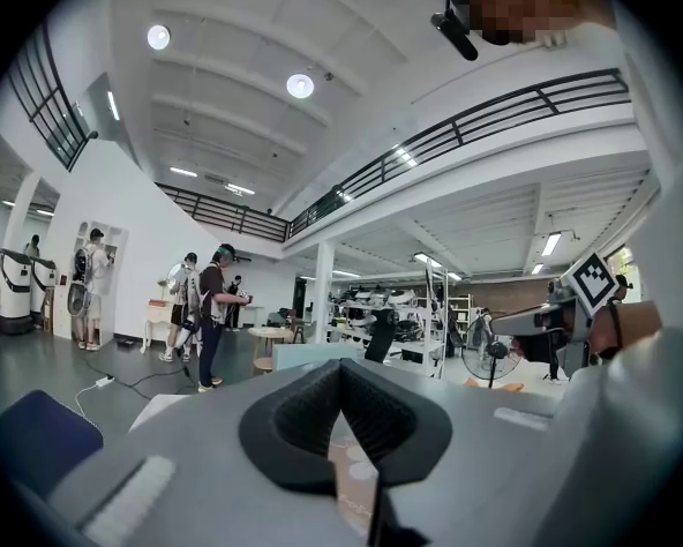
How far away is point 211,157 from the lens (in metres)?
4.862

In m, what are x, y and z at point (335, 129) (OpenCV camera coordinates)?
(-0.182, -4.160, 4.175)

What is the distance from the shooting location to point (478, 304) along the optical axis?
17.605 feet

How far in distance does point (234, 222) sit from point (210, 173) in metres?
3.696

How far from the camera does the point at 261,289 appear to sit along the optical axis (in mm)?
5528

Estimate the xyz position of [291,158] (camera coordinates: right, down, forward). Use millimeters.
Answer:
(-1813, -4162, 5488)

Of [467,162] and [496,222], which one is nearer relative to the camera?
[467,162]

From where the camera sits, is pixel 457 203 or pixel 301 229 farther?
pixel 301 229

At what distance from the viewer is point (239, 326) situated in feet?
16.052

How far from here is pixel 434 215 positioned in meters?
2.504

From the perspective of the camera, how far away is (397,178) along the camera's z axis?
6.656 ft

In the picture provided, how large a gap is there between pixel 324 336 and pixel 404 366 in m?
1.546

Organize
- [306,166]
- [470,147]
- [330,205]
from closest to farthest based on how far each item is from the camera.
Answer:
[470,147], [330,205], [306,166]

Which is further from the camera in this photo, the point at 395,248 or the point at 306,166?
the point at 306,166

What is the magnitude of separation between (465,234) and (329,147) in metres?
4.239

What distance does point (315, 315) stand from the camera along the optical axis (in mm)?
3153

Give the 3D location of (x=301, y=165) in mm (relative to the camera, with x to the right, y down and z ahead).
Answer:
(-1408, -3829, 5495)

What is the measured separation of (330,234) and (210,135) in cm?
560.6

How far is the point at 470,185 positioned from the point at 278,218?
17.366 feet

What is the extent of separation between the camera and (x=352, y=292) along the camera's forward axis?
2840 mm

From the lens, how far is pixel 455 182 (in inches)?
60.28

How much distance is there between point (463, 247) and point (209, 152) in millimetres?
8592

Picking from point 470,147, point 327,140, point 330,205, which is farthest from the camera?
point 327,140
